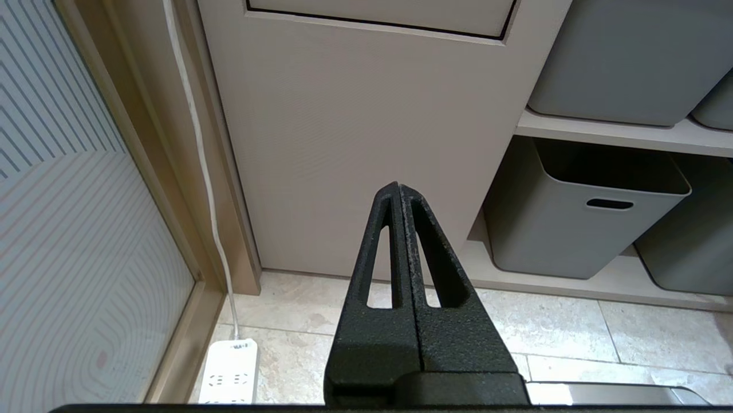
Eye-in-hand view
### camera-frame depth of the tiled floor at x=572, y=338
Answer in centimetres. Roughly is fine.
approx. 80 centimetres

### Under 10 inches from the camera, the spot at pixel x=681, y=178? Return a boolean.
false

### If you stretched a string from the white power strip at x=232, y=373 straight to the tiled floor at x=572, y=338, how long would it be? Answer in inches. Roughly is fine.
approx. 28 inches

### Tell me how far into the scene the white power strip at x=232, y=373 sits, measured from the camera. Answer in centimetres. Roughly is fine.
approx. 69 centimetres

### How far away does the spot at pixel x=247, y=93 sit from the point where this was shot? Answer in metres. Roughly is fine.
approx. 0.52 metres

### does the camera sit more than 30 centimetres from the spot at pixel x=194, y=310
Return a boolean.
true

